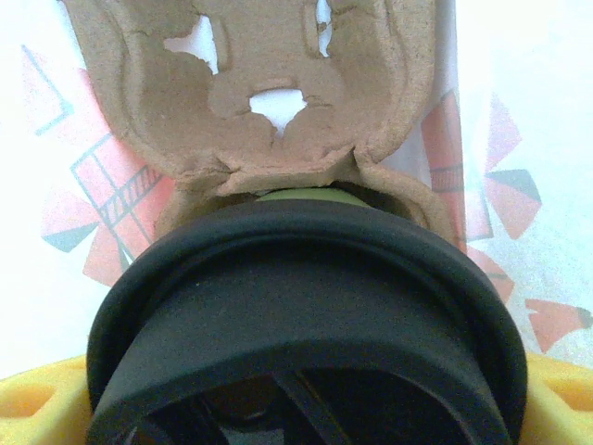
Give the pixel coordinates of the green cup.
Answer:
(296,196)

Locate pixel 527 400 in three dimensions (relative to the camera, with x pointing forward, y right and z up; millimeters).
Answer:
(64, 42, -31)

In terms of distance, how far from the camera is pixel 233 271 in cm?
6.3

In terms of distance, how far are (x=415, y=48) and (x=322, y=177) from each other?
56 mm

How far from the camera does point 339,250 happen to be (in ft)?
0.211

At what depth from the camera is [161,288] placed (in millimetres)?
69

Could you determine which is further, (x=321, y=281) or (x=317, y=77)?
(x=317, y=77)

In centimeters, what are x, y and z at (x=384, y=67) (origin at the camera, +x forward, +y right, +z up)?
(12.4, 3.1, 5.4)

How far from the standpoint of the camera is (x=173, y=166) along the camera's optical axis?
5.01 inches

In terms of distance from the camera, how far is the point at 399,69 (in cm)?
12.4

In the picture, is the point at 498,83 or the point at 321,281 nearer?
the point at 321,281

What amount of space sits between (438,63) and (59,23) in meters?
0.142

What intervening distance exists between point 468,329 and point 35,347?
0.215 metres

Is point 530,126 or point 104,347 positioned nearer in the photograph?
point 104,347

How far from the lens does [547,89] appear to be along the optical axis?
13.4cm

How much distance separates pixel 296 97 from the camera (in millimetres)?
141

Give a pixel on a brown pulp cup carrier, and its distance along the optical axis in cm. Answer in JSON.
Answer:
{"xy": [278, 84], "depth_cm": 13.8}

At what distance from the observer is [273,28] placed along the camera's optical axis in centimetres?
13.2

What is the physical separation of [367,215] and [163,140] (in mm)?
93
